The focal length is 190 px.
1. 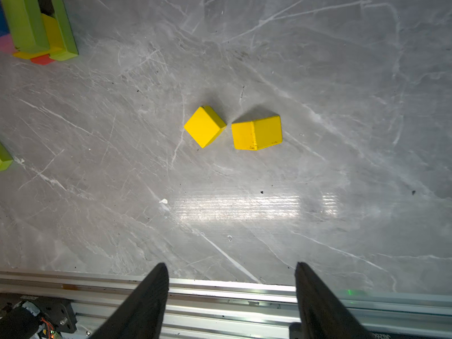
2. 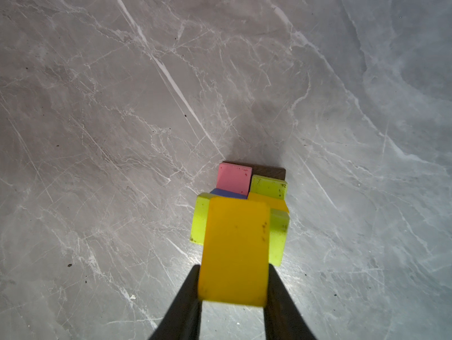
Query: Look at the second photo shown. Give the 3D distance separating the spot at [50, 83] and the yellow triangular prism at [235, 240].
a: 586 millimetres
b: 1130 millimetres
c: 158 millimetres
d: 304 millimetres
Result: d
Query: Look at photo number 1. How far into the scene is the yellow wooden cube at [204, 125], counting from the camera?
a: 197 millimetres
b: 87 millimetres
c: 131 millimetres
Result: a
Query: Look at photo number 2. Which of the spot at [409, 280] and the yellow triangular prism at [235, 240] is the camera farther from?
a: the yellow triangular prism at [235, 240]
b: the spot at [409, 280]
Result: b
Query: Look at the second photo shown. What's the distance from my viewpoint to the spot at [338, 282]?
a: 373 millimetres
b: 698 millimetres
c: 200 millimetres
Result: c
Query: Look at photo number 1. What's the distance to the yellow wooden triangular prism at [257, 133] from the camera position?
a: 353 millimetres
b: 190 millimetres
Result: b
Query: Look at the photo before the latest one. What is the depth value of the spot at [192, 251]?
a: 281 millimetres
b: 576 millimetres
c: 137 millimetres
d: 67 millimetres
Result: a
